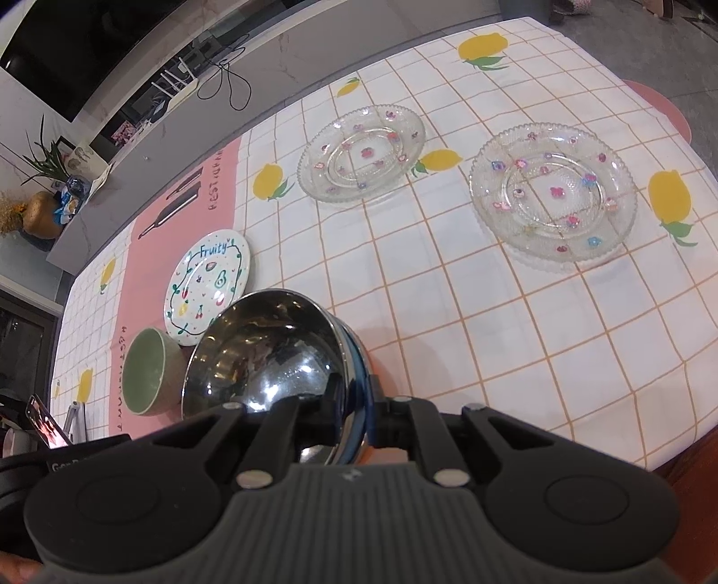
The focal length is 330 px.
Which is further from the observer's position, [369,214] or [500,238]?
[369,214]

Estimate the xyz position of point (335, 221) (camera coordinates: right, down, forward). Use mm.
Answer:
(-19, -81, 332)

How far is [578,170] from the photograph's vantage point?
233 mm

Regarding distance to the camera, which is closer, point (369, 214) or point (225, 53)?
point (369, 214)

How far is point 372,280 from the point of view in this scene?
0.288 m

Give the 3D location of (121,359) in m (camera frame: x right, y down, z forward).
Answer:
(-0.366, 0.090, 0.432)

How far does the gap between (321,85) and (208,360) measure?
57.63 inches

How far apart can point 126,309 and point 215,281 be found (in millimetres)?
246

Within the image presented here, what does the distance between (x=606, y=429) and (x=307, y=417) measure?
20.2 cm

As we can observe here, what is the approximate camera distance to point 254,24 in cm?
117.3

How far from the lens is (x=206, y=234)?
0.431 metres

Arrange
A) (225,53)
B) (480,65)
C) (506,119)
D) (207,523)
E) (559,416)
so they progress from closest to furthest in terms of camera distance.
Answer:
(207,523) < (559,416) < (506,119) < (480,65) < (225,53)

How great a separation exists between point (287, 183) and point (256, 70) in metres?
1.211

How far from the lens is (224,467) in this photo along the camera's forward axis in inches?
2.62

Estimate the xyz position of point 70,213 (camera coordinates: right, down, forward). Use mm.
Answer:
(-1815, -571, 1524)

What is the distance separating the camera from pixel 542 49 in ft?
1.006

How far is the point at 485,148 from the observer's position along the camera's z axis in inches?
10.79

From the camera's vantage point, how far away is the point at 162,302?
42.3 cm

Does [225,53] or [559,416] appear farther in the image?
[225,53]

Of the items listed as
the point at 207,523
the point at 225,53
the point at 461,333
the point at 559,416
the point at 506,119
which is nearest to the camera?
the point at 207,523

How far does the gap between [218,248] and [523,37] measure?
52.7 cm

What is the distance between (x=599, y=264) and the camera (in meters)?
0.206

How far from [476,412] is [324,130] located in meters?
0.389
